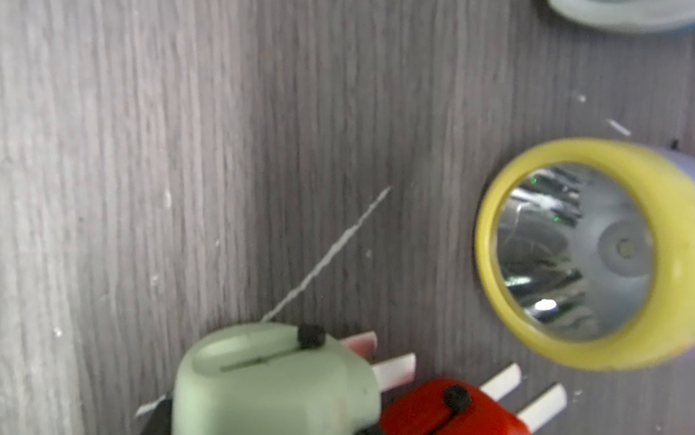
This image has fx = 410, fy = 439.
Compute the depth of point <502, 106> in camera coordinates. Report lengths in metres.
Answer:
about 0.110 metres
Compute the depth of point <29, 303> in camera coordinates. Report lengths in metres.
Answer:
about 0.074 metres
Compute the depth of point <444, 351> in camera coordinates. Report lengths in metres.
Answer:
about 0.117 metres
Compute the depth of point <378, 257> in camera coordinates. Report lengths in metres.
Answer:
about 0.104 metres
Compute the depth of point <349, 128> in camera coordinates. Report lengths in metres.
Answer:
about 0.095 metres
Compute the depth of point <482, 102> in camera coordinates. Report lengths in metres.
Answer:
about 0.108 metres
